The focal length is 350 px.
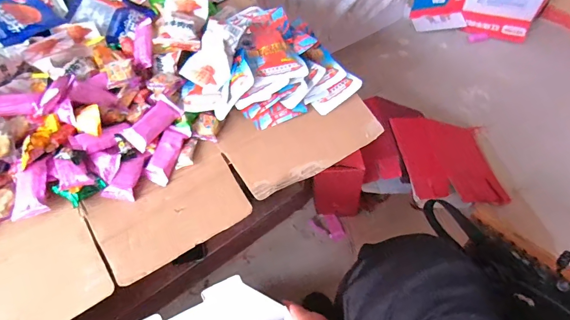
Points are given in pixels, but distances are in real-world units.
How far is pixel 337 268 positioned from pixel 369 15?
3.233 feet

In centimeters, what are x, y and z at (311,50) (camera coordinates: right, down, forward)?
(5.1, -20.8, 66.4)

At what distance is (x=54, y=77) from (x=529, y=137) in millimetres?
1549

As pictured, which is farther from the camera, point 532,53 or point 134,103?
point 532,53

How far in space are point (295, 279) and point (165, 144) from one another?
60.8 centimetres

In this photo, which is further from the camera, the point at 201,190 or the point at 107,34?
the point at 107,34

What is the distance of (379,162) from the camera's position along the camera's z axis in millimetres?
959

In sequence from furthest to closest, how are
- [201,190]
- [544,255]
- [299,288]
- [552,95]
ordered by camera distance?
[552,95], [299,288], [544,255], [201,190]

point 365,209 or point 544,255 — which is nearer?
point 544,255

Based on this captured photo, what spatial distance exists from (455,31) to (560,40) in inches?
15.54

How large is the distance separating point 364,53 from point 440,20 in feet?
1.166

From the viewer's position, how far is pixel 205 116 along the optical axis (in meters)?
0.595

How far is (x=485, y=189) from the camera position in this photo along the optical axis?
1015 millimetres

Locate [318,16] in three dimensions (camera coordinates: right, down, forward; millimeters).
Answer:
(118, -502, 1223)

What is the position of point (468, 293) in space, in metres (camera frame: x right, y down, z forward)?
(0.220, 0.160, 0.422)

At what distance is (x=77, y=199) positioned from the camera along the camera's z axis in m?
0.497

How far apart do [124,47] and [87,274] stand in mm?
399

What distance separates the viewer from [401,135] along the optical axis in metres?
0.974

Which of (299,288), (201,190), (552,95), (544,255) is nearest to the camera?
(201,190)

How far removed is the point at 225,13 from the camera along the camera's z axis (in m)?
0.746

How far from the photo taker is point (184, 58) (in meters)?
0.612

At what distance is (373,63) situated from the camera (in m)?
1.533

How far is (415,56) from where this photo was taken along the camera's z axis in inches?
57.86
